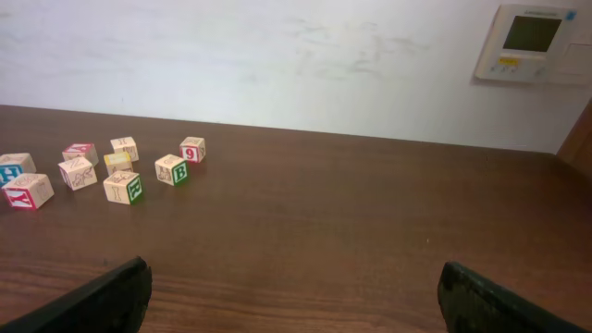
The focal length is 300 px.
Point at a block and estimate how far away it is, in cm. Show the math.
Location: (28, 190)
Opposite edges: (18, 175), (39, 206)
Size in pixels = √((39 - 18)² + (206 - 175)²) = 37 px
Physical size ≈ 4.4 cm
Depth = focal length × physical size / size in pixels = 300 × 4.4 / 37 = 35.7 cm
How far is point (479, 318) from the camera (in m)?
0.075
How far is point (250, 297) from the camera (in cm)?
27.7
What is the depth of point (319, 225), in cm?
37.4
